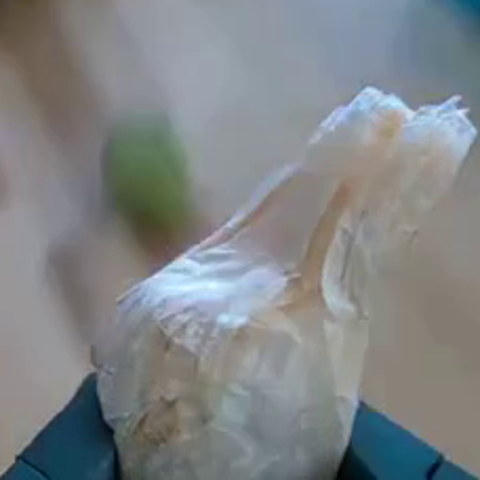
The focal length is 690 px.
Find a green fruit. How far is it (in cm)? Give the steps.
Position in the image: (146, 177)
Edge pixels: (140, 120), (153, 235)
Size in pixels = √((153 - 140)² + (235 - 120)²) = 116 px
True size ≈ 5.6 cm
Depth = focal length × true size / size in pixels = 690 × 5.6 / 116 = 33.3 cm
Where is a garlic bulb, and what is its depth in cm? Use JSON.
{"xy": [230, 348], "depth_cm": 7.8}
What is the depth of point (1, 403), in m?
0.302
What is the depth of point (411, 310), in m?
0.302
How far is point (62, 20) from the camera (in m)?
0.433
